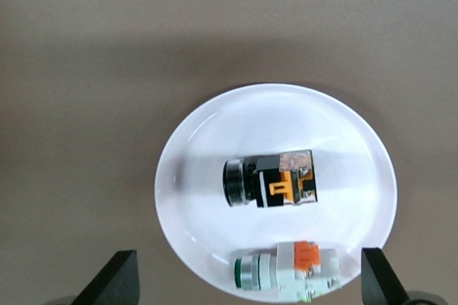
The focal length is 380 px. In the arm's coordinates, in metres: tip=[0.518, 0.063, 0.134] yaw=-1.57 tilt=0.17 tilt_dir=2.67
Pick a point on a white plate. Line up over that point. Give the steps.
White plate: pixel (264, 118)
Spot straight below the gripper: (270, 157)
Error right in the image ≈ -0.005 m
Error up in the image ≈ 0.025 m
Image right, in the arm's axes = (cos(yaw), sin(yaw)) = (cos(-1.57), sin(-1.57)) = (0.001, -1.000)
Image up, in the arm's axes = (-sin(yaw), cos(yaw)) = (1.000, 0.001)
Move = error right × image right + error up × image up = -0.005 × (0.001, -1.000) + 0.025 × (1.000, 0.001) = (0.025, 0.005) m
Goal = tip + move = (0.518, 0.063) + (0.025, 0.005) = (0.543, 0.068) m
Distance to move = √(0.025² + 0.005²) = 0.025 m
Lined up before the move (within 0.02 m)? 0.025 ≥ 0.02, so no
